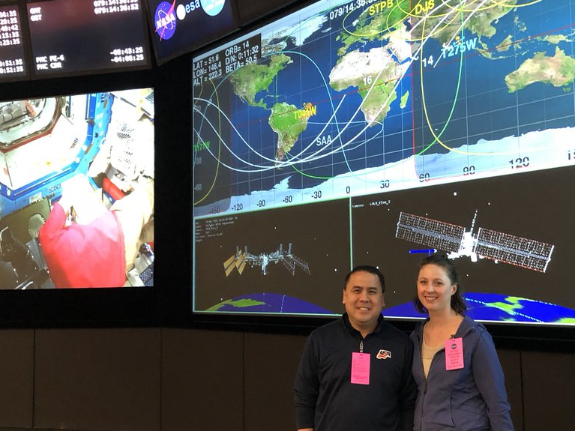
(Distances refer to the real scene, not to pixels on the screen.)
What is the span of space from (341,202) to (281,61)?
3.41ft

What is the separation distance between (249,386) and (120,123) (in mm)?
2378

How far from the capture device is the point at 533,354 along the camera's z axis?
285 cm

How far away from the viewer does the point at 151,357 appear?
5.28 meters

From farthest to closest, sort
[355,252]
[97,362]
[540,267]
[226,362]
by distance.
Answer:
[97,362] > [226,362] > [355,252] > [540,267]

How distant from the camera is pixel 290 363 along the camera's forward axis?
407 centimetres

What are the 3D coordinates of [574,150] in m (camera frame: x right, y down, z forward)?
(1.15, -0.26, 2.70)

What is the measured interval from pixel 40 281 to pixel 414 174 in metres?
3.51

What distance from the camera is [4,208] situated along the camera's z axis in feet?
18.9

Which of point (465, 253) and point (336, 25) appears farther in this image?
point (336, 25)

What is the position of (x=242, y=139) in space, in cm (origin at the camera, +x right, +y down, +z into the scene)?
(-29, -49, 455)

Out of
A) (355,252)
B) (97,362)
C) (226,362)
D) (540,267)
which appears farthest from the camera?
(97,362)

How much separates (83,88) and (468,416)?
15.4 feet

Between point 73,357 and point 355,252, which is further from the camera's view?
point 73,357

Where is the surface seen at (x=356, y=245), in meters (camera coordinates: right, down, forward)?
(0.37, 0.16, 3.66)

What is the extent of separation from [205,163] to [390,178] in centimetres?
180

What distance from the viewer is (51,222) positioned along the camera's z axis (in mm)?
5605

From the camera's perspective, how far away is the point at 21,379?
18.3 ft

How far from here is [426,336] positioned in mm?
1964

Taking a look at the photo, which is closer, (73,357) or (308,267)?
(308,267)

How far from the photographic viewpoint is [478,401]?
5.98ft

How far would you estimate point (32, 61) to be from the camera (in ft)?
18.0

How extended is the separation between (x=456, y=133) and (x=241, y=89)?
71.6 inches
